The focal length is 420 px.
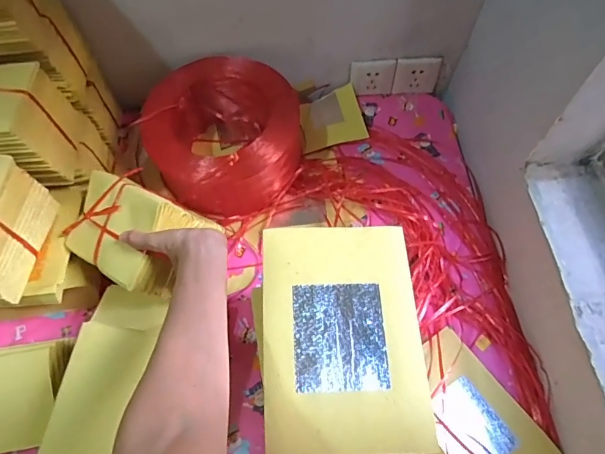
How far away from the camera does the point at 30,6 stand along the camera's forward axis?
571mm

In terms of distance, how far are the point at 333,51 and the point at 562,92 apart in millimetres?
424

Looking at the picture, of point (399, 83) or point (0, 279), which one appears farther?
point (399, 83)

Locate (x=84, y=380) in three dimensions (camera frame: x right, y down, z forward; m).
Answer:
(-0.238, 0.168, 0.455)

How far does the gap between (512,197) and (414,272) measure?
0.632ft

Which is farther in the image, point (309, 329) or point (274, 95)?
point (274, 95)

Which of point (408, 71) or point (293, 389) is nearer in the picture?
point (293, 389)

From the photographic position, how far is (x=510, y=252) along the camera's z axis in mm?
667

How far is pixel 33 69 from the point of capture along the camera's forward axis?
21.79 inches

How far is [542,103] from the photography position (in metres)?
0.562

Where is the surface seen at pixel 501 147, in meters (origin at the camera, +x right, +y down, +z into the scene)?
(0.322, -0.129, 0.671)

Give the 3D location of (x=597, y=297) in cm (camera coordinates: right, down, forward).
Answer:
(37.1, 8.8, 52.2)

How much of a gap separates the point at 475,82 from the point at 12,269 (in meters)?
0.766

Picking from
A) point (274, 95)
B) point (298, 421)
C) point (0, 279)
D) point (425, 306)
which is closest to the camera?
point (298, 421)

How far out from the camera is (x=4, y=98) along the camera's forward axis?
53.4 centimetres

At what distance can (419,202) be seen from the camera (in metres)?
0.750

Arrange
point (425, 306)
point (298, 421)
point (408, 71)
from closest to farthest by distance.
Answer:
1. point (298, 421)
2. point (425, 306)
3. point (408, 71)

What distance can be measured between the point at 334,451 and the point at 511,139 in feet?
1.707

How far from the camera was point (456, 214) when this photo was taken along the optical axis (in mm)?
730

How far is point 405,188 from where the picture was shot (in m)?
0.754

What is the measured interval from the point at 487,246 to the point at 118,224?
57.5 cm

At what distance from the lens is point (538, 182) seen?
0.612 m
